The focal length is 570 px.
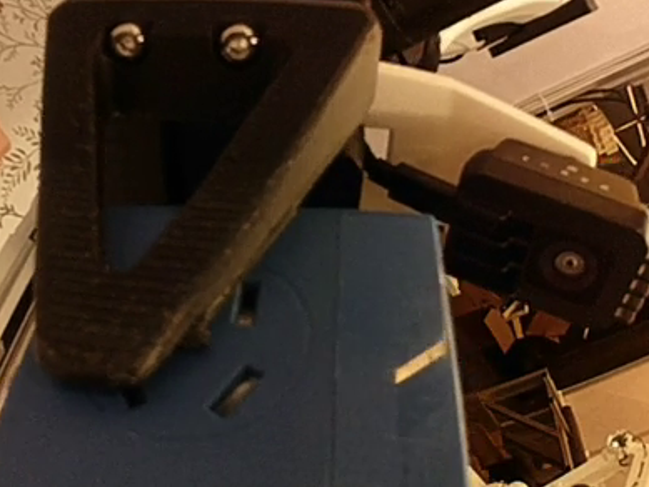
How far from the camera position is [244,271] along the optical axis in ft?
0.251

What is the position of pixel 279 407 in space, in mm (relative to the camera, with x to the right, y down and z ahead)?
(-5, 19, 65)

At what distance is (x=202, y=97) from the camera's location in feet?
0.328

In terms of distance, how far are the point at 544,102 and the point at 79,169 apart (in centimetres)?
72.1

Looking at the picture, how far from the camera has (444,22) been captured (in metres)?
0.183

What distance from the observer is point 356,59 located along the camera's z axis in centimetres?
9.2

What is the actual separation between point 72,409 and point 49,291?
1.6cm

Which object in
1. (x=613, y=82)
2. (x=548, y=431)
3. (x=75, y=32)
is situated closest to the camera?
(x=75, y=32)

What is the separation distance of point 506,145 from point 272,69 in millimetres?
64

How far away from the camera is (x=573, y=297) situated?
0.135 meters

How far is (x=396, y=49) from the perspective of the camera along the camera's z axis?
191mm

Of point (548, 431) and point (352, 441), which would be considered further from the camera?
point (548, 431)

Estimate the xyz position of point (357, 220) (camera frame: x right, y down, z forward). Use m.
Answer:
(0.005, -0.003, 0.087)

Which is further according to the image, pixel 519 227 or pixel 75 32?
pixel 519 227

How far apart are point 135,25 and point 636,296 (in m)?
0.127

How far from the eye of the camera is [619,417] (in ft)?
10.798

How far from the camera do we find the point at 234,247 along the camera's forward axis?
7.3cm

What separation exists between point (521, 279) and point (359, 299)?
78 mm

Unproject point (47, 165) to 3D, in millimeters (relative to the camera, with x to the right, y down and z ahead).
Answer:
(-43, -12, 80)

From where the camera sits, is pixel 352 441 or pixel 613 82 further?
pixel 613 82

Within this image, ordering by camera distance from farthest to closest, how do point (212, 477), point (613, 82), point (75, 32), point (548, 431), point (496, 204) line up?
point (548, 431) → point (613, 82) → point (496, 204) → point (75, 32) → point (212, 477)

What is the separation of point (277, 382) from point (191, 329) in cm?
1.3

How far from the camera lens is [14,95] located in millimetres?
414
